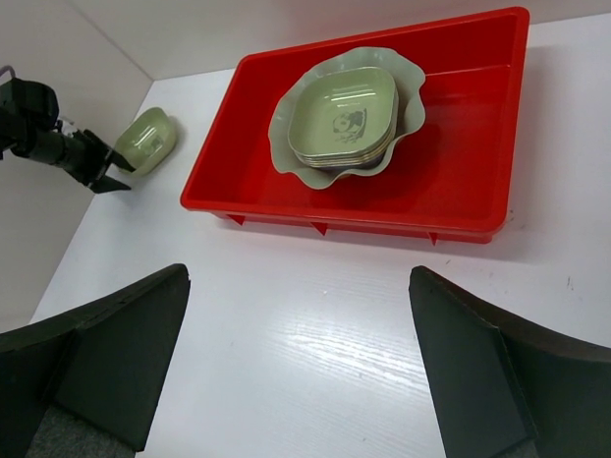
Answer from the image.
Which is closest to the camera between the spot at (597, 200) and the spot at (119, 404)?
Pretty sure it's the spot at (119, 404).
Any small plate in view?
Yes.
